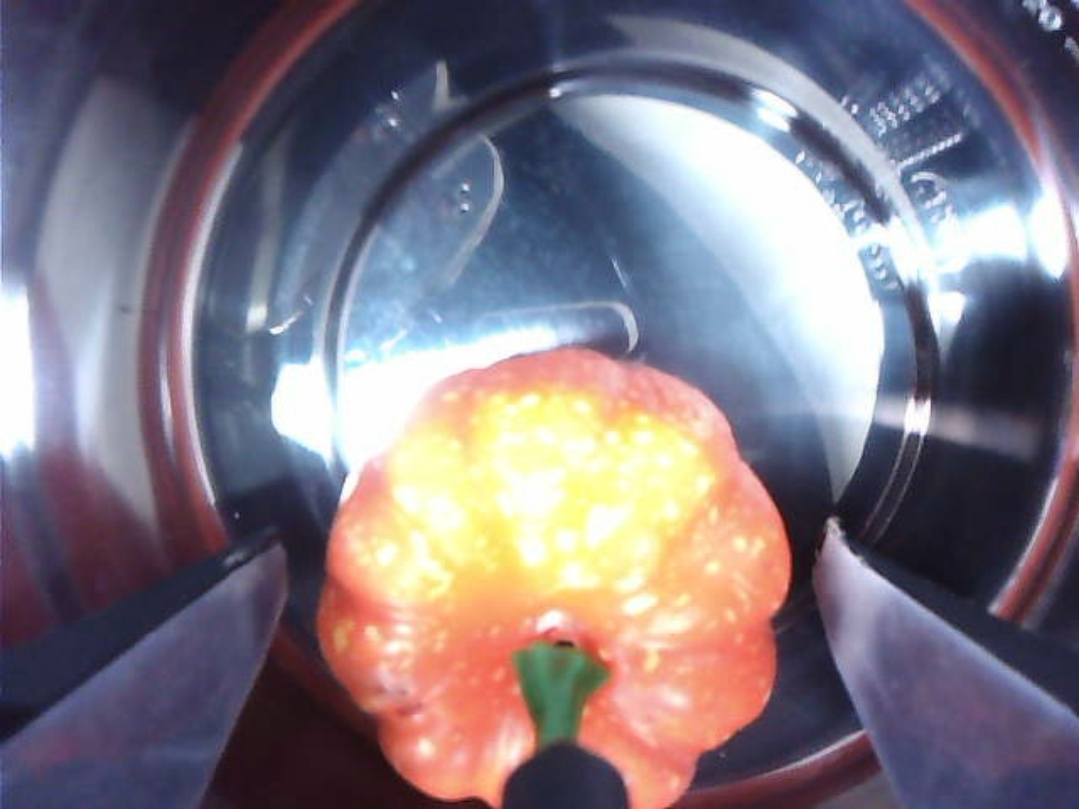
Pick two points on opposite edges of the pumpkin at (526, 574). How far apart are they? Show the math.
Real size ≈ 6.3 cm
Opposite edges: (329, 546), (776, 610)
Apparent size = √((776 - 329)² + (610 - 546)²) = 452 px
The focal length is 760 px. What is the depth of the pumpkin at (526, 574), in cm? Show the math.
Distance from the camera = focal length · real size / apparent size = 760 · 6.3 / 452 = 10.6 cm
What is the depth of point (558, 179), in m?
0.146
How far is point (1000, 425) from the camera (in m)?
0.139
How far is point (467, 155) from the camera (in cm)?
14.6
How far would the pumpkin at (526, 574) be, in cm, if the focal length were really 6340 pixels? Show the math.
Distance from the camera = focal length · real size / apparent size = 6340 · 6.3 / 452 = 88.4 cm
